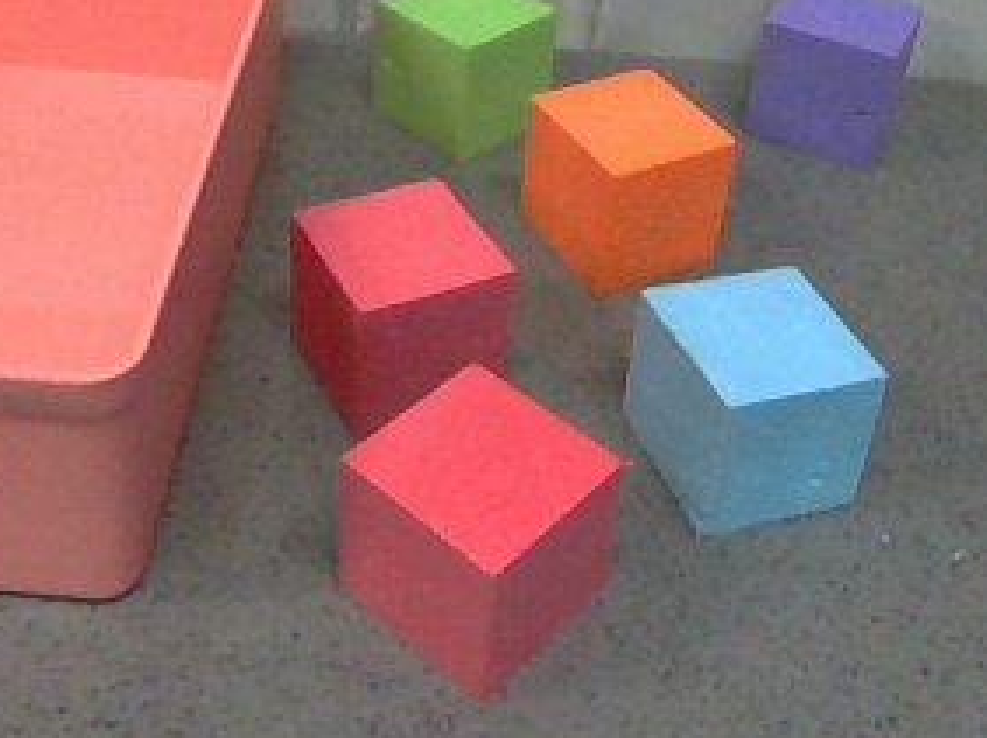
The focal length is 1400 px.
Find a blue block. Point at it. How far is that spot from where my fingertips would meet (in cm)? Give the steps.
Where the fingertips would meet: pixel (562, 431), depth ≈ 10.2 cm
Blue block: pixel (754, 393), depth ≈ 43.2 cm
Ahead = object depth - fingertip depth = 43.2 - 10.2 = 33.0 cm
Right of the fingertips ≈ 9.3 cm
Down from the fingertips ≈ 4.8 cm
Straight-line distance = √(ahead² + right² + down²) = √(33.0² + 9.3² + 4.8²) = 34.6 cm
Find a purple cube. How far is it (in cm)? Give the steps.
Pixel: (838, 43)
Opposite edges: (761, 48), (899, 89)
Apparent size = √((899 - 761)² + (89 - 48)²) = 144 px
Actual size ≈ 6.4 cm
Depth = focal length · actual size / apparent size = 1400 · 6.4 / 144 = 62.2 cm
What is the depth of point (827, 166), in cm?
65.2
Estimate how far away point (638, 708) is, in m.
0.403
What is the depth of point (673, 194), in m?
0.547
